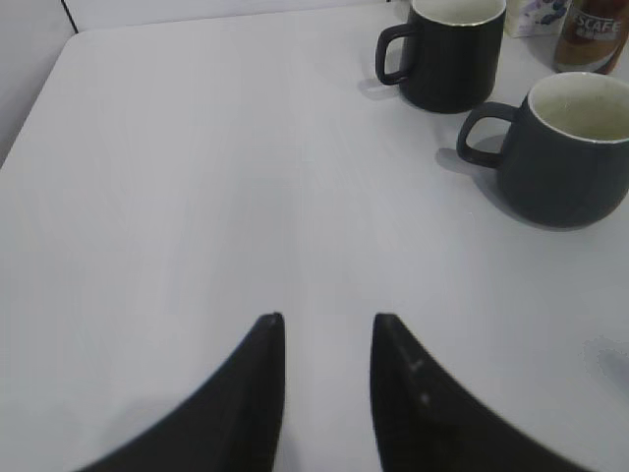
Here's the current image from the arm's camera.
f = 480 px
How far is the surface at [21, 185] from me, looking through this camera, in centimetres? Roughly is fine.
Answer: The surface at [21, 185] sits about 43 centimetres away.
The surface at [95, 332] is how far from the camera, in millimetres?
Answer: 323 millimetres or so.
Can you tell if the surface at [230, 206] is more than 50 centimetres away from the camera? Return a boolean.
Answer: false
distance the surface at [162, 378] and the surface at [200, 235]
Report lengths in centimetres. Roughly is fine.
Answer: It comes to 11 centimetres.
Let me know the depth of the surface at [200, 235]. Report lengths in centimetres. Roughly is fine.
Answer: It's 37 centimetres away.
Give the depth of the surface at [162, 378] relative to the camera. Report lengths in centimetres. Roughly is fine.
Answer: Looks like 30 centimetres.
